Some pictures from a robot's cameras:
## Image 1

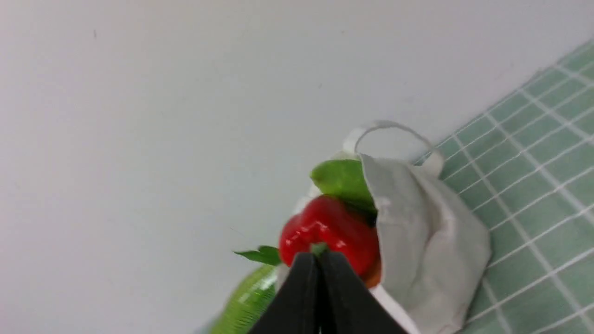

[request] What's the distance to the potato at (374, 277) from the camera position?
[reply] ~36.2 centimetres
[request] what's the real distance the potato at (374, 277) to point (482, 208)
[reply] ~16.9 centimetres
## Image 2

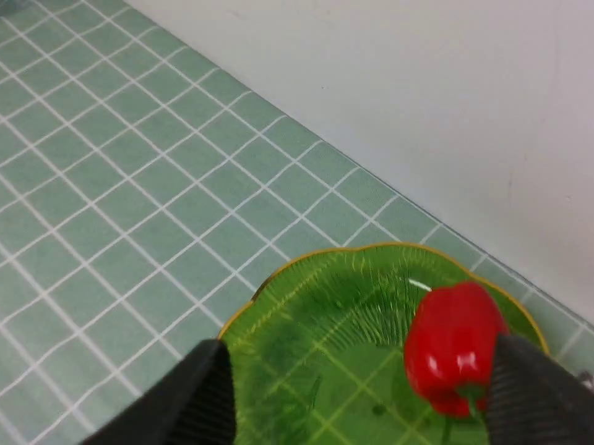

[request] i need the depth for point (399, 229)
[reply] ~48.1 centimetres
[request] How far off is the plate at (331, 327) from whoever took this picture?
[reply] ~42.7 centimetres
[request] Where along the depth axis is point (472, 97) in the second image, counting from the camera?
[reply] ~34.3 centimetres
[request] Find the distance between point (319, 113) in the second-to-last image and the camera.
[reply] ~55.4 centimetres
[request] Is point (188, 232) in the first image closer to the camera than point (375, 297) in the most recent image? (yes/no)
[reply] no
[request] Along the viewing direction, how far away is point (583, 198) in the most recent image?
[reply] ~33.9 centimetres
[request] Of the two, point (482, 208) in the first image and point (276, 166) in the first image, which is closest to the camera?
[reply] point (482, 208) in the first image
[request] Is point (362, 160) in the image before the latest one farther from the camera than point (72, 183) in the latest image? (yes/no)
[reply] no
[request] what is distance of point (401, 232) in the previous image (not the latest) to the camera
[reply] ~36.0 centimetres
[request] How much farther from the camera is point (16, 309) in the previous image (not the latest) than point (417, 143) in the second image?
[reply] 27.3 centimetres
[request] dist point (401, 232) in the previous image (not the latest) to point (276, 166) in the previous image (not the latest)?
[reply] ~26.5 centimetres
